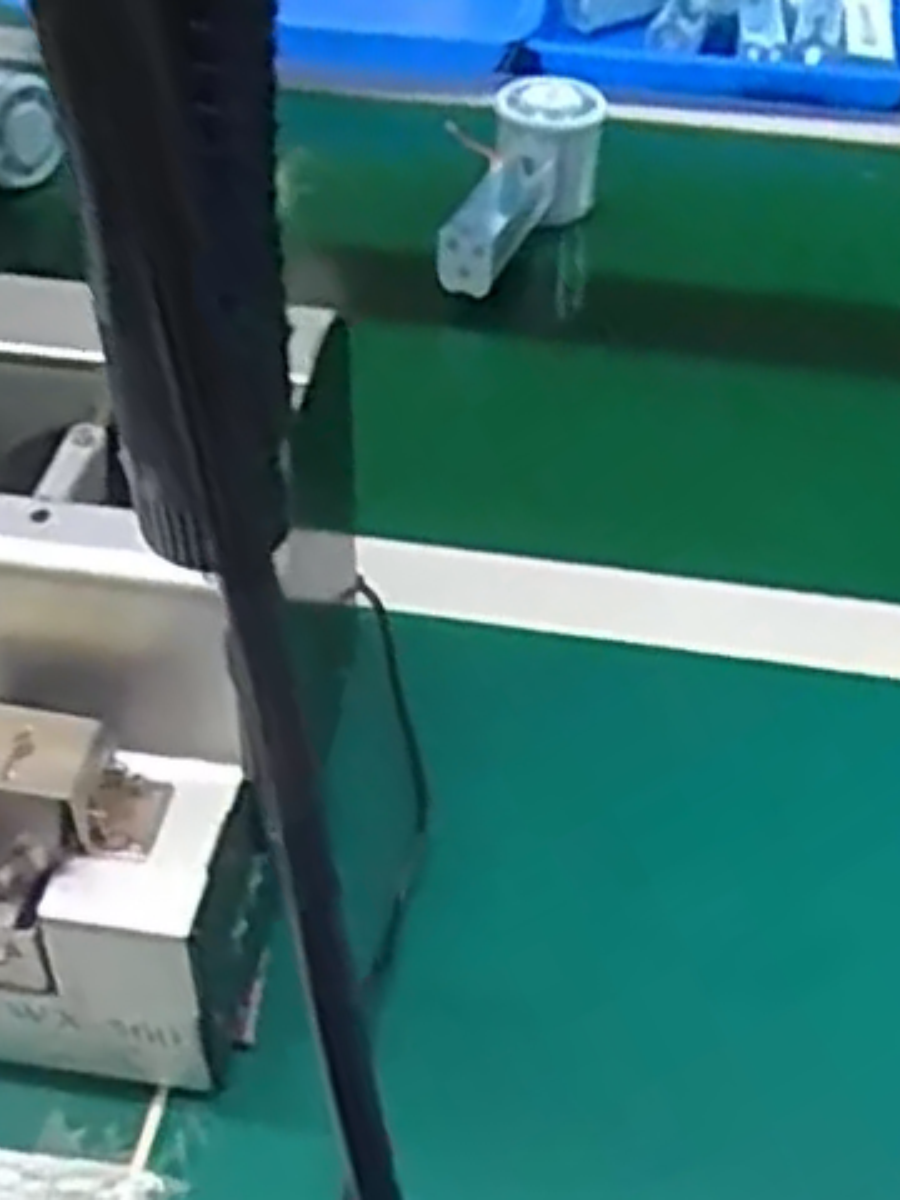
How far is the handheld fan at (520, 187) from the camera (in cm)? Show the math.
Edge pixels: (591, 85), (448, 292)
Actual size: about 12.7 cm
Size in the image = sqrt((591 - 448)^2 + (292 - 85)^2) = 252 px
Focal length: about 1540 px
Distance from the camera = focal length * actual size / size in the image = 1540 * 12.7 / 252 = 77.6 cm
